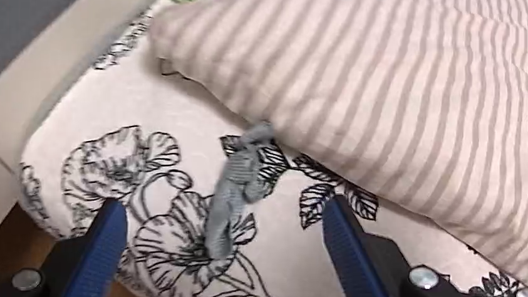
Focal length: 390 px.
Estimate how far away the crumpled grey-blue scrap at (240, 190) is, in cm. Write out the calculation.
Physical size ~ 13.8 cm
Endpoints: (212, 259), (269, 123)
Apparent size = sqrt((269 - 212)**2 + (259 - 123)**2) = 147 px
Distance from the camera = focal length * physical size / apparent size = 390 * 13.8 / 147 = 36.6 cm
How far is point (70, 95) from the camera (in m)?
0.43
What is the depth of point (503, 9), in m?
0.51
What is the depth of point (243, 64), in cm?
35.0
